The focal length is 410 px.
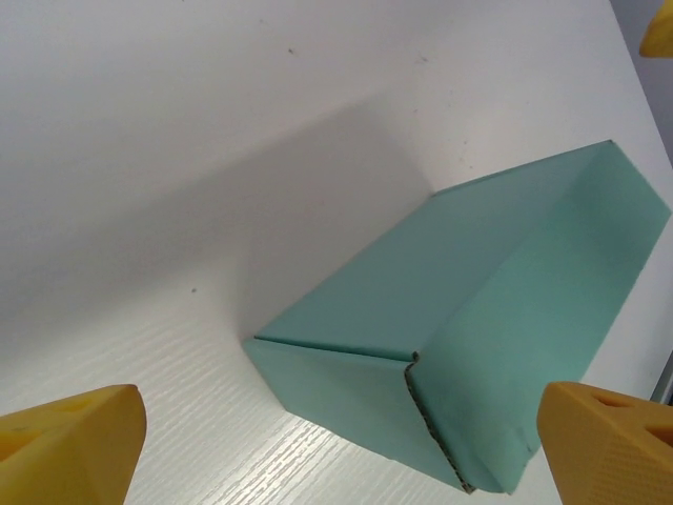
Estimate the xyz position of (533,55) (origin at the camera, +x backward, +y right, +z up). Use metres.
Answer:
(-0.347, 0.170, 0.167)

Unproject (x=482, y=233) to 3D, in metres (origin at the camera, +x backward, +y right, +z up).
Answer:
(-0.138, 0.050, 0.007)

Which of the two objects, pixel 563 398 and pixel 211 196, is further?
pixel 211 196

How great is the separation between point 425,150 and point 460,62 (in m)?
0.084

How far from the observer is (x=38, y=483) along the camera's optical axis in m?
0.062

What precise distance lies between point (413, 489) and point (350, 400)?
0.439ft

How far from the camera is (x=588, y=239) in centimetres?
12.8

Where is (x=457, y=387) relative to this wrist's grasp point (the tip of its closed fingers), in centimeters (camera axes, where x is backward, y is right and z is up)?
(0.0, 2.6, 0.4)

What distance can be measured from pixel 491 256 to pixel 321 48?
0.165 meters

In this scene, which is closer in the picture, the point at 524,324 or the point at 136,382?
the point at 524,324

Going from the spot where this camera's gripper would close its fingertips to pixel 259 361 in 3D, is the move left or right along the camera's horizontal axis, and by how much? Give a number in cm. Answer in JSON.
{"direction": "left", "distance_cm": 3.2}

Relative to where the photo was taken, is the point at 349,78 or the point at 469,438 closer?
the point at 469,438

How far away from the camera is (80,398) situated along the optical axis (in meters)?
0.083

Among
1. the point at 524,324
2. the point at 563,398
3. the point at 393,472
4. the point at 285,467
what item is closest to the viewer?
the point at 563,398

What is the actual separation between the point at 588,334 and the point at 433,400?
6.0 cm

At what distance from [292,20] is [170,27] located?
2.62 inches

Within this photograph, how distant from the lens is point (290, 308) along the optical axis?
7.42 inches

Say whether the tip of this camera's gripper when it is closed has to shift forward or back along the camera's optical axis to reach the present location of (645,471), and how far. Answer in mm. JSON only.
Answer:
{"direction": "back", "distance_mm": 29}

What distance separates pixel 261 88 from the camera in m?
0.202

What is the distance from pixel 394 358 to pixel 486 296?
0.094 ft

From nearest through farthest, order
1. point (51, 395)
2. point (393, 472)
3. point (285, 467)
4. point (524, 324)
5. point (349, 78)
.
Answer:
1. point (524, 324)
2. point (51, 395)
3. point (285, 467)
4. point (393, 472)
5. point (349, 78)

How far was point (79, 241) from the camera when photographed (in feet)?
0.499

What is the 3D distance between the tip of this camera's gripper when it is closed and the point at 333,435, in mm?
115

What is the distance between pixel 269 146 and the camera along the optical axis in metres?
0.200

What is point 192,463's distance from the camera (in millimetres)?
162

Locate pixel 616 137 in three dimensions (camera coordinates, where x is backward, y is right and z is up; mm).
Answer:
(-410, 285, 116)

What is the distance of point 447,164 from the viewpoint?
0.268 metres
